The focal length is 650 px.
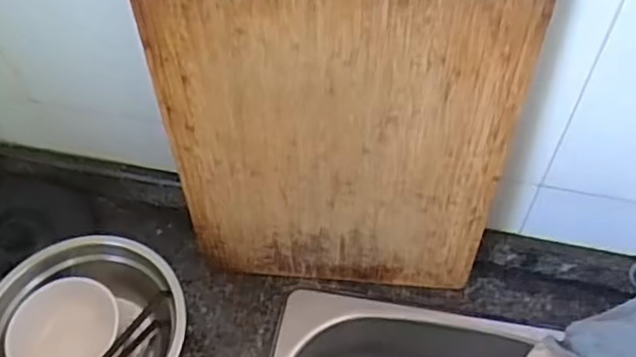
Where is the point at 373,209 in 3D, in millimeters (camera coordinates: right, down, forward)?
(51, 28, 590)

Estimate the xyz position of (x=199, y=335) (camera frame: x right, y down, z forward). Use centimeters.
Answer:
(-12.0, 16.0, 66.6)

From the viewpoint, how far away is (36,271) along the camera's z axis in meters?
0.641

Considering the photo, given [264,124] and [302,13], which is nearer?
[302,13]

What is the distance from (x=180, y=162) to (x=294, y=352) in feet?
0.748

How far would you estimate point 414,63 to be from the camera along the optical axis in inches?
17.84

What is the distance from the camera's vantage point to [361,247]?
0.642 metres

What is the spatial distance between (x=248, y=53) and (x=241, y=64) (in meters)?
0.013

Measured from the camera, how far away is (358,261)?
2.166 ft

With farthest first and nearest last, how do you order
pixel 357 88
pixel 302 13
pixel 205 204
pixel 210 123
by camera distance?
1. pixel 205 204
2. pixel 210 123
3. pixel 357 88
4. pixel 302 13

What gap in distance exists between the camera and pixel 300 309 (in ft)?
2.214

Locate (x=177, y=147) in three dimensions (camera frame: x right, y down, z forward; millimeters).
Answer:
(-118, -26, 550)

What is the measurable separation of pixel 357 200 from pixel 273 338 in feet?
0.599

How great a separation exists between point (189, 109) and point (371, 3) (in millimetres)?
175

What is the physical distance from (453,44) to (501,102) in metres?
0.064

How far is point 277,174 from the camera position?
567mm

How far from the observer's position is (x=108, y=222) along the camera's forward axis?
29.12 inches

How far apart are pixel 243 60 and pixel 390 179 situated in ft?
0.551

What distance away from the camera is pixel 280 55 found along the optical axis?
1.504 ft

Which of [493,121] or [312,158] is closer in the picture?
[493,121]

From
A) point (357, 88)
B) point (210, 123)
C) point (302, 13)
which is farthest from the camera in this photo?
point (210, 123)

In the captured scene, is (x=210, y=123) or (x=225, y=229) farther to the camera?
(x=225, y=229)

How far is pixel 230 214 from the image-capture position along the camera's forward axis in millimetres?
619
